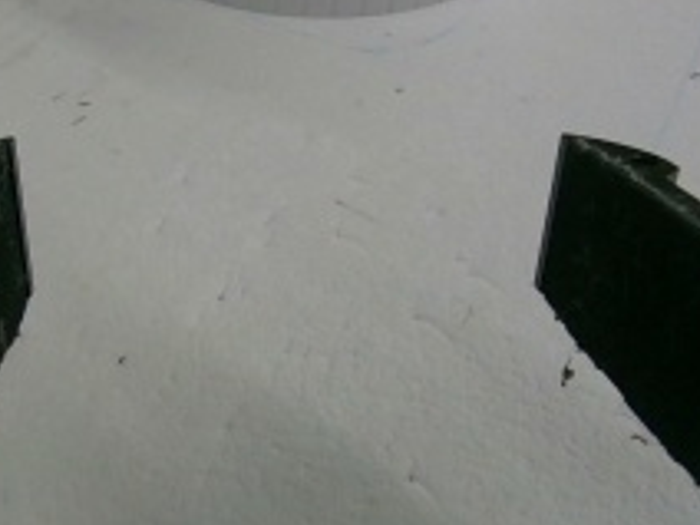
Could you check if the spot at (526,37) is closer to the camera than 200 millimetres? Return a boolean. false
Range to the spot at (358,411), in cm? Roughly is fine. 15 centimetres
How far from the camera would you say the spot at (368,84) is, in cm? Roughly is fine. 23 centimetres
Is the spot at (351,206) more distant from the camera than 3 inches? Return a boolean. true
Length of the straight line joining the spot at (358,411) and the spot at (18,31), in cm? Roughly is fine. 18 centimetres
